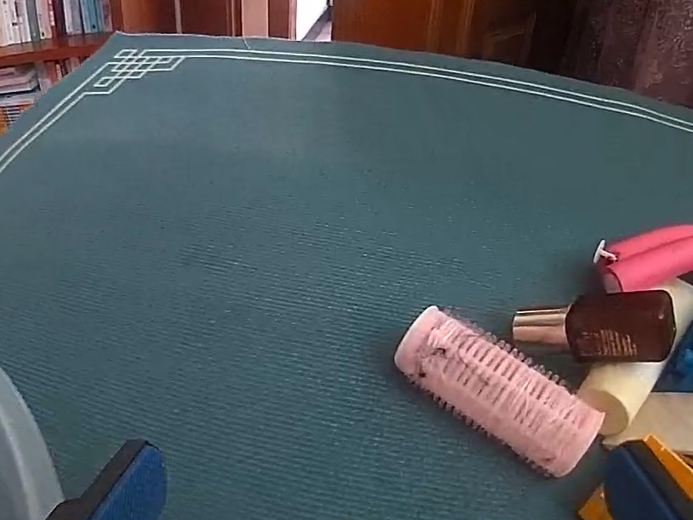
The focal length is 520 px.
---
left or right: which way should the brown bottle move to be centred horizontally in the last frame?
left
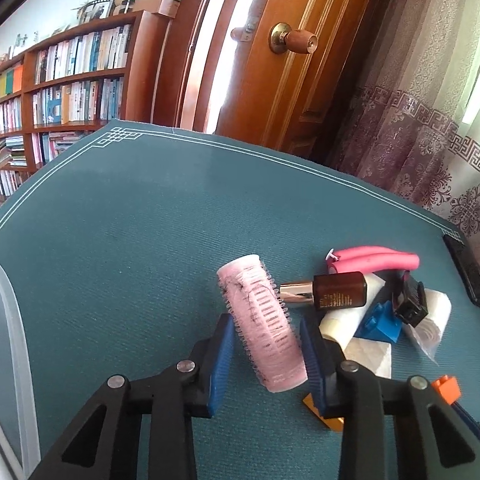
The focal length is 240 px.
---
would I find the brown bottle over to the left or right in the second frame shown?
right
